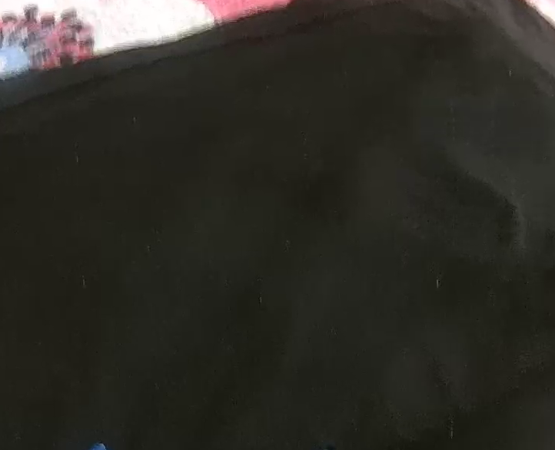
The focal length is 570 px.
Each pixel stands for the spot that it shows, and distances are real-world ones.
direct distance pixel (428, 421)–pixel (24, 217) = 0.171 metres
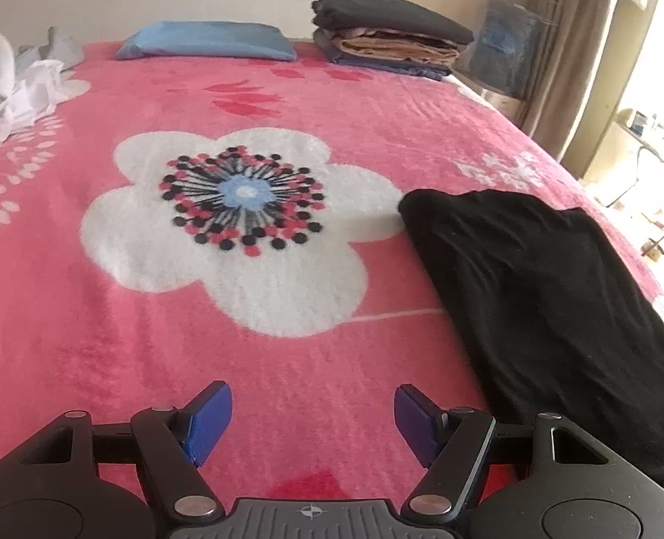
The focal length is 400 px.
direct distance pixel (46, 313)–pixel (466, 418) = 0.209 metres
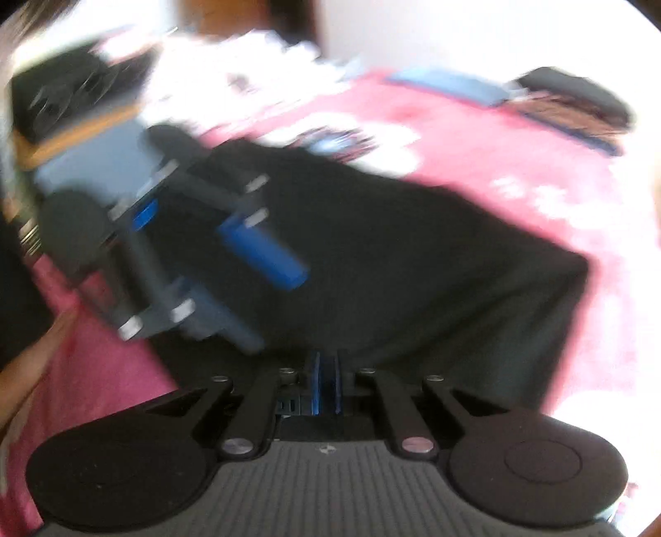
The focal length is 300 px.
direct distance pixel (141, 210)–pixel (339, 248) = 0.160 metres
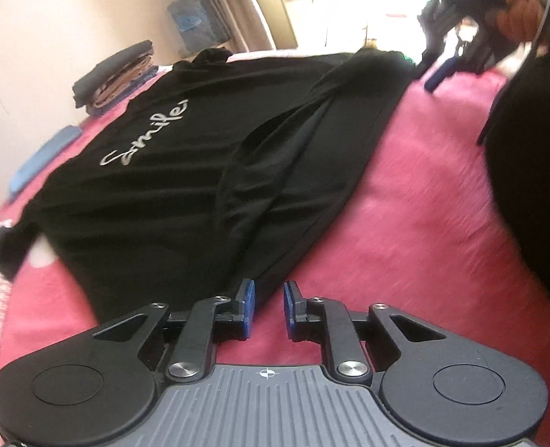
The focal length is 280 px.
direct distance pixel (395, 318)–pixel (323, 291) = 0.082 metres
